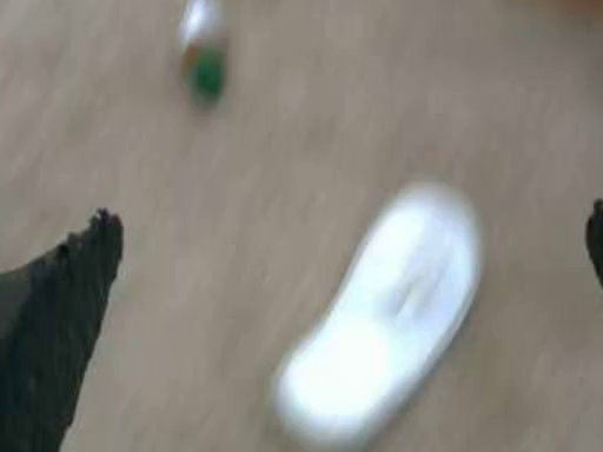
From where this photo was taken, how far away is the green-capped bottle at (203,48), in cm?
roughly 64.8 centimetres
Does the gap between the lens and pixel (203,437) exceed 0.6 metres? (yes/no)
no
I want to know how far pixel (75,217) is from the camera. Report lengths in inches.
roughly 21.3 inches
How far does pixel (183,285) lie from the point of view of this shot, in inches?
roughly 20.2 inches
